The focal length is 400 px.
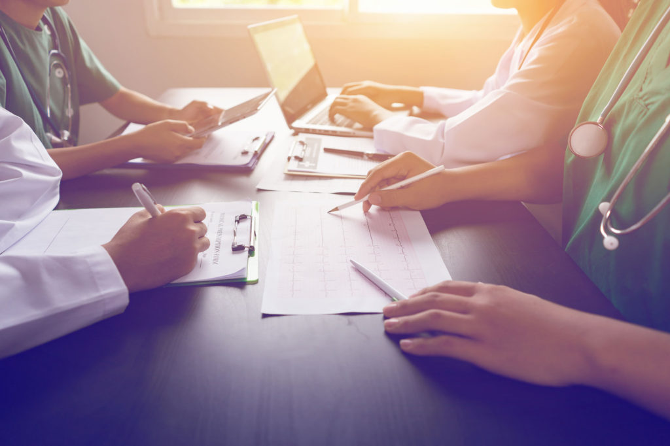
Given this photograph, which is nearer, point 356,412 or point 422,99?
point 356,412

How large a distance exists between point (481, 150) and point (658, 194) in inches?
16.1

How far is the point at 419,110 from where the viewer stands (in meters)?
1.37

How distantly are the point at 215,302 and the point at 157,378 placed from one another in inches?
4.7

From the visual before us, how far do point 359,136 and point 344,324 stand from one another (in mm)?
744

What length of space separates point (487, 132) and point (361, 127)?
415mm

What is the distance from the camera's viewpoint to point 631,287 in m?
0.51

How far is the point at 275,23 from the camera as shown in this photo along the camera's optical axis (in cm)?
125

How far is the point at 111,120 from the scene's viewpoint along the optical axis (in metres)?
2.04

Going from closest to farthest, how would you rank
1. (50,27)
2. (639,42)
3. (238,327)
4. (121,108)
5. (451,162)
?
(238,327) < (639,42) < (451,162) < (50,27) < (121,108)

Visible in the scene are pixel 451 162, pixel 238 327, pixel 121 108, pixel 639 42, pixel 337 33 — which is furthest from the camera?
pixel 337 33

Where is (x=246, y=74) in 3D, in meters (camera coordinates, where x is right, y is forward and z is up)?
(-0.42, 1.90, 0.71)

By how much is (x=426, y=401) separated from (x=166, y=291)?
1.14 feet

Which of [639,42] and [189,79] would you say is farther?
[189,79]

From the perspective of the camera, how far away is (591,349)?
400 mm

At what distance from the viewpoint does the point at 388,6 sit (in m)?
1.82

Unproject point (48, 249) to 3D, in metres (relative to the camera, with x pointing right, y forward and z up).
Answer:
(-0.41, 0.58, -0.04)

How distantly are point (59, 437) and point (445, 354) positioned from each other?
37cm

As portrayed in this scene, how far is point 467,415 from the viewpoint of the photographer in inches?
14.7

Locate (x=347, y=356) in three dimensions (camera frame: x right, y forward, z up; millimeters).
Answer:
(13, 436, -146)

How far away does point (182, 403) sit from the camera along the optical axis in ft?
1.25

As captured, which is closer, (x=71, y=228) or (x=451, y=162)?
(x=71, y=228)

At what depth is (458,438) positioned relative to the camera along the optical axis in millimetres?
354
